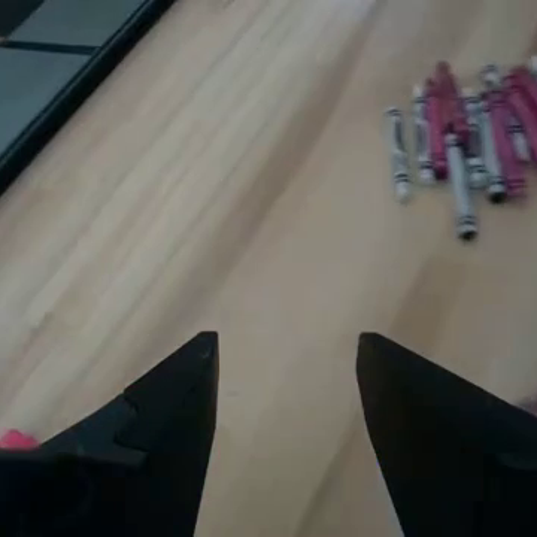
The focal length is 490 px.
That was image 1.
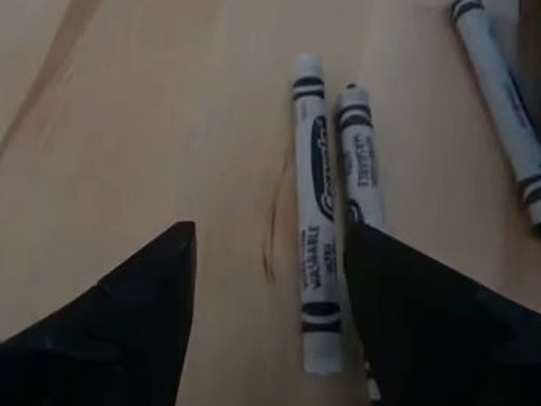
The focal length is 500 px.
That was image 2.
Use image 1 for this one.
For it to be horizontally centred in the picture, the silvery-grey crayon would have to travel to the left.
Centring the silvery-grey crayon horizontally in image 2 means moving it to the left.
